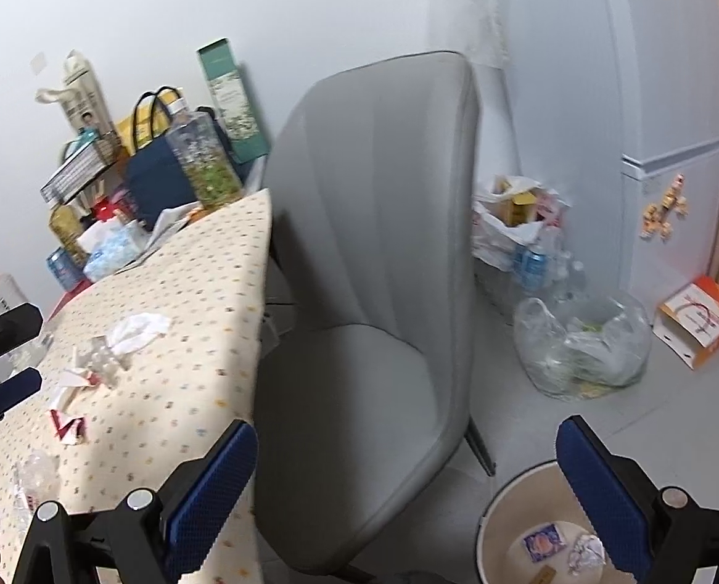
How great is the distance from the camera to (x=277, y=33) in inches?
33.52

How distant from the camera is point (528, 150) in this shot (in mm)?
1030

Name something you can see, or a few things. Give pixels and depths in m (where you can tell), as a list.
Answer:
- white fridge [677,53]: 0.463 m
- round cream trash bin [491,562]
- grey padded chair [369,272]: 0.663 m

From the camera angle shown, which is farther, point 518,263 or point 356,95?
point 518,263

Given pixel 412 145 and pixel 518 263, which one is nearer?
pixel 412 145

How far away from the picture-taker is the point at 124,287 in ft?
1.879

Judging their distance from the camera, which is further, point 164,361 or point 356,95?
point 356,95

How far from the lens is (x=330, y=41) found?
0.887 m

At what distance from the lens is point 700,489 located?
0.524 m

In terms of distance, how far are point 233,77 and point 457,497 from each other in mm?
1207

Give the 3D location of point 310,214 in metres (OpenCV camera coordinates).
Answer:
(-0.089, -0.138, 0.668)

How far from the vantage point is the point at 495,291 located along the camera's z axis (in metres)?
1.192

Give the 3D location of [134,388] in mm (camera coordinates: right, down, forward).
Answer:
(-234, 93, 330)

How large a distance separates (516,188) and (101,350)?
3.658 ft

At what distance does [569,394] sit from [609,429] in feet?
0.500

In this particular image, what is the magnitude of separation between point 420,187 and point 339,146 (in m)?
0.232

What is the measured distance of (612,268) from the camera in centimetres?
84.7

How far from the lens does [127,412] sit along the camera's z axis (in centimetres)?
30.2
